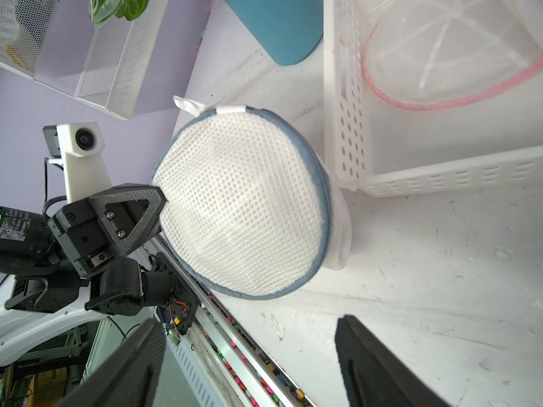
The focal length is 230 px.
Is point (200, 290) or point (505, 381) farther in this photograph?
point (200, 290)

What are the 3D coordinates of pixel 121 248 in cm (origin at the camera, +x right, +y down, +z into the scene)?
(-14.9, 4.2, 21.3)

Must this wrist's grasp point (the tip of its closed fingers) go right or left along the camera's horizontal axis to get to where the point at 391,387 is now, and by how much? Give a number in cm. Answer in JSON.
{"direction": "right", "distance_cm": 4.2}

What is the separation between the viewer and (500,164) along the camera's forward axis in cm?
15.6

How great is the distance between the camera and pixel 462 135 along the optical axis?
9.03 inches

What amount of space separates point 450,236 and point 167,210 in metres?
0.26

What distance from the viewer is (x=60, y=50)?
44.8cm

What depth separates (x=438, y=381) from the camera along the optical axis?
8.26 inches

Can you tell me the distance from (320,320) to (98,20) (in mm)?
395

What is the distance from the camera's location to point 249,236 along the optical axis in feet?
0.59

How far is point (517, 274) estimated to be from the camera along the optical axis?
195 mm

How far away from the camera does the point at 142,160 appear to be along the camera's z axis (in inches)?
25.36

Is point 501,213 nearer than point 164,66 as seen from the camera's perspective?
Yes

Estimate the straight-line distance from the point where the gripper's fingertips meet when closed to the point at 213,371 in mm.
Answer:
353

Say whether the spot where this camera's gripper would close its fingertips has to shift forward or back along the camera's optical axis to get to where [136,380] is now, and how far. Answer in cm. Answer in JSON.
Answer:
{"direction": "back", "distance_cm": 2.2}

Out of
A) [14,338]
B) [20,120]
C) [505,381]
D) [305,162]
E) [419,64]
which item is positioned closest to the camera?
[305,162]

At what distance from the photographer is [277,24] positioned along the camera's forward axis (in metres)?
0.31

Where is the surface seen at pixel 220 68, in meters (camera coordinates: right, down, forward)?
(-0.125, -0.305, 0.533)

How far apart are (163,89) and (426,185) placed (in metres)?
0.68

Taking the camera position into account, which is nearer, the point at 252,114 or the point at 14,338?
the point at 252,114

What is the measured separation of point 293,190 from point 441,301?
167mm

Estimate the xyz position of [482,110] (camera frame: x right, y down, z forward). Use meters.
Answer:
(0.188, -0.079, 0.225)

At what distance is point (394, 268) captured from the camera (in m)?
0.24

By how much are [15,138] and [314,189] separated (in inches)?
26.25

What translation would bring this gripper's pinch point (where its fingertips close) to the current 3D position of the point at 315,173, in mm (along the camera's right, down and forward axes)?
(39, -68, 64)

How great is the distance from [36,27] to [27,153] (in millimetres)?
264

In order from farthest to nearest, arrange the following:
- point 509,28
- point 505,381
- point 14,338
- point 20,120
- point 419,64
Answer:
point 20,120
point 14,338
point 419,64
point 509,28
point 505,381
